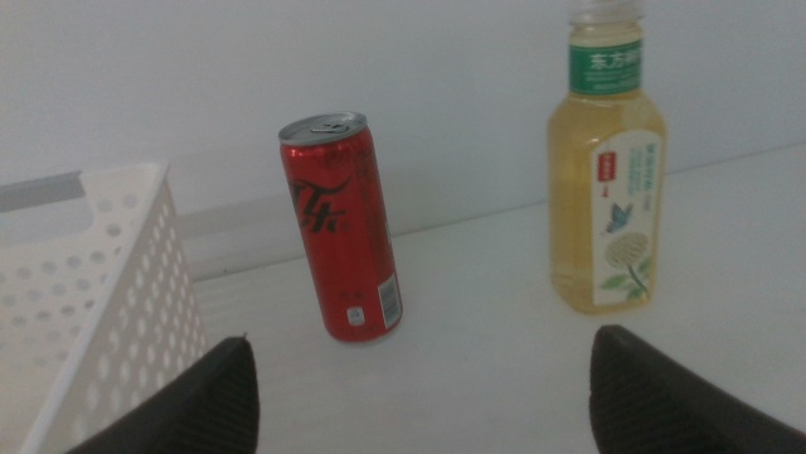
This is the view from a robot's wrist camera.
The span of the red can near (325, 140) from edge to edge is 2 in.
